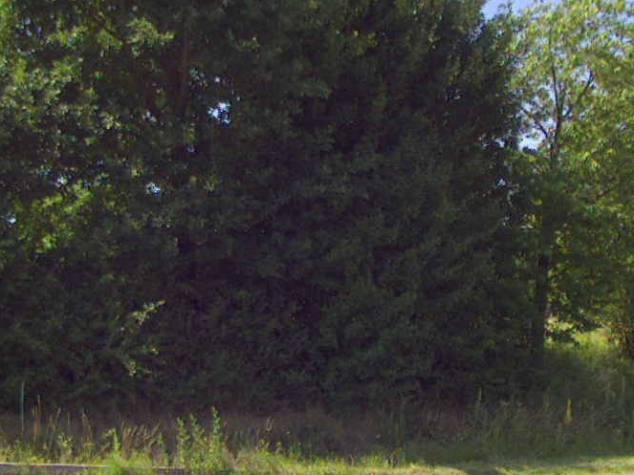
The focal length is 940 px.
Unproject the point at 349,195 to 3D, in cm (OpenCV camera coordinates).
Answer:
(55, -69, 1704)

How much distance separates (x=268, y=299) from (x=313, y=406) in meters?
1.95

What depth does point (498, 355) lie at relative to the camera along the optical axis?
19.5 m

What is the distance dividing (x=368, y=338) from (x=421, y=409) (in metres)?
1.71

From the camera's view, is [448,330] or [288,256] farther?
[448,330]

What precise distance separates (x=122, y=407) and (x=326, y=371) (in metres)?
3.73

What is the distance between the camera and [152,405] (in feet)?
47.7

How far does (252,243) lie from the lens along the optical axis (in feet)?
51.9

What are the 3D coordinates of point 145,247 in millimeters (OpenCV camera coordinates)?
(-2676, 141, 14605)

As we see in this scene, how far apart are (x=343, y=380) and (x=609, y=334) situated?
11.1 metres

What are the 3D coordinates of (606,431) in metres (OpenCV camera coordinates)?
(5.36, 3.49, 17.70)

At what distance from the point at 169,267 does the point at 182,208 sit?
1.24 metres

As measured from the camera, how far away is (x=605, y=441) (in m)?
17.5

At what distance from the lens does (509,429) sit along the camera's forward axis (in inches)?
697

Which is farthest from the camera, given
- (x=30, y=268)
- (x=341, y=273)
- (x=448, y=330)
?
(x=448, y=330)

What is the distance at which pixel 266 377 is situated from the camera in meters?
15.8

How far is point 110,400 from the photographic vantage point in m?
13.9

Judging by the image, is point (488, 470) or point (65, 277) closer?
point (488, 470)

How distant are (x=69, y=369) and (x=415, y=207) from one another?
6721 millimetres

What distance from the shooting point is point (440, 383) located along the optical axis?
18.4 m

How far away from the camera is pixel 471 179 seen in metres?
18.6

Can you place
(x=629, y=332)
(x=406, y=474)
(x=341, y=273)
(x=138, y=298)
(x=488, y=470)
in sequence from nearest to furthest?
1. (x=406, y=474)
2. (x=488, y=470)
3. (x=138, y=298)
4. (x=341, y=273)
5. (x=629, y=332)
